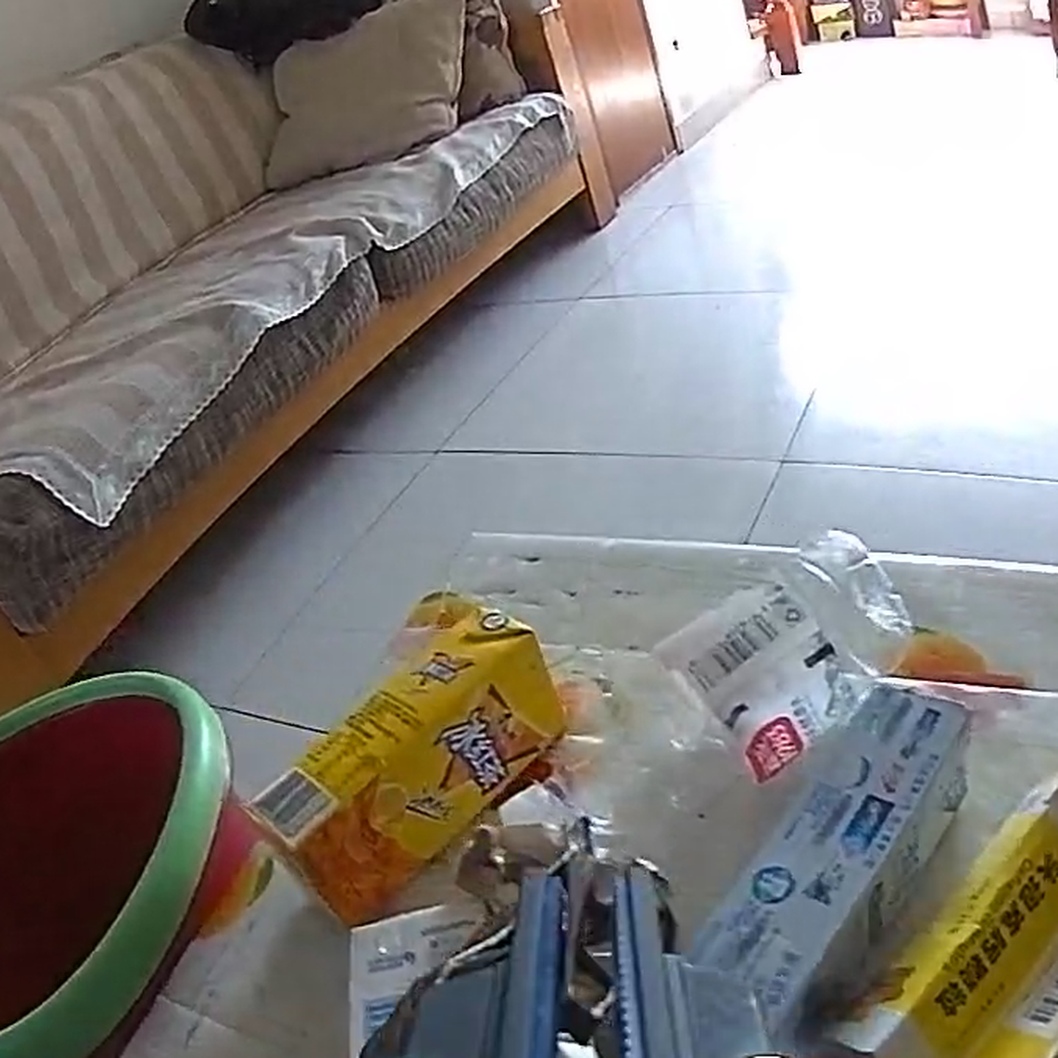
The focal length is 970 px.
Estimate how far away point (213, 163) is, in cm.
177.7
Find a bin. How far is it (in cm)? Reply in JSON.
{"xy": [188, 866], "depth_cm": 36.4}
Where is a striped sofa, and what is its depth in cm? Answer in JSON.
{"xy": [219, 287], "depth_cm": 135.6}
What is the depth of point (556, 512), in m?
1.35
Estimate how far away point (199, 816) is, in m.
0.38
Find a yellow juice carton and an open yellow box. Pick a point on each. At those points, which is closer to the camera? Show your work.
Yellow juice carton: at (423, 772), depth ≈ 35.9 cm
Open yellow box: at (1033, 975), depth ≈ 25.4 cm
Depths: 25.4 < 35.9
Closer: open yellow box
